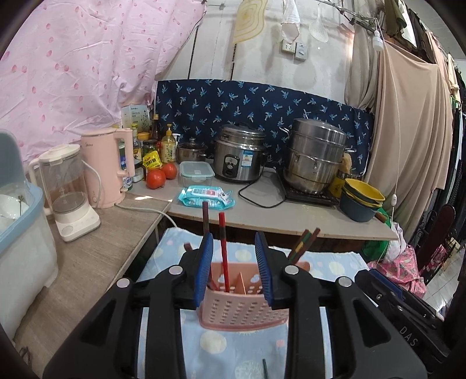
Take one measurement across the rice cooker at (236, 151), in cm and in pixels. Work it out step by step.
Actual size ~ 25.0 cm
Opposite edges: (215, 149), (265, 155)
Apparent size = sqrt((265 - 215)**2 + (155 - 149)**2) = 50 px
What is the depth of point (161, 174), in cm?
71.0
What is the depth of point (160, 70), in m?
0.845
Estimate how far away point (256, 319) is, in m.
0.259
